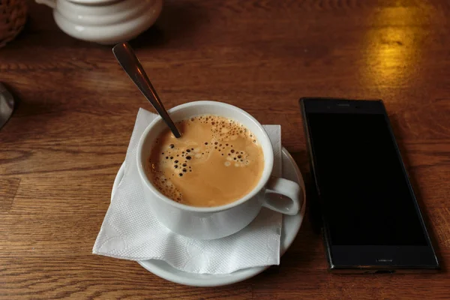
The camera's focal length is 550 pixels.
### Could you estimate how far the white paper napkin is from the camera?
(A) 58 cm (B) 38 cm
(B) 38 cm

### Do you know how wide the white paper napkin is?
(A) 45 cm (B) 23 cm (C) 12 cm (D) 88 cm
(C) 12 cm

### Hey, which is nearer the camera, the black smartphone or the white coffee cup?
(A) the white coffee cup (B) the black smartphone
(A) the white coffee cup

